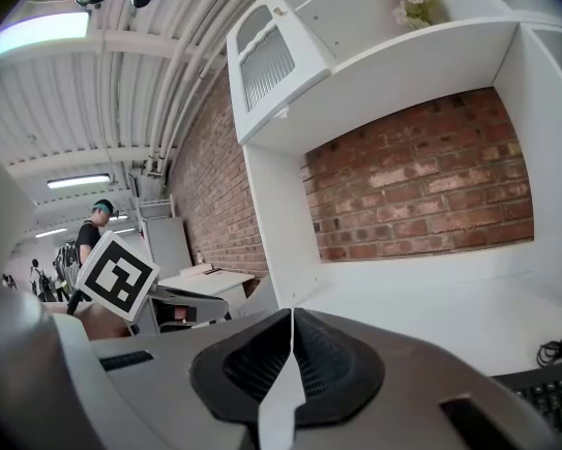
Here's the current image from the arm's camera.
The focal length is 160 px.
Query: Could you estimate how far pixel (170, 181) is from the camera? (Unit: centimetres) Round it.
Result: 284
Query: Need depth of pixel (355, 209) from the camera. (Unit: centimetres) Round it.
Result: 53
Query: Find the distance between pixel (361, 282) and pixel (355, 209). (Unit: centimetres) Round it.
Result: 26
Query: Now find how far pixel (326, 158) is from pixel (287, 123). (Unit: centimetres) Round it.
Result: 27
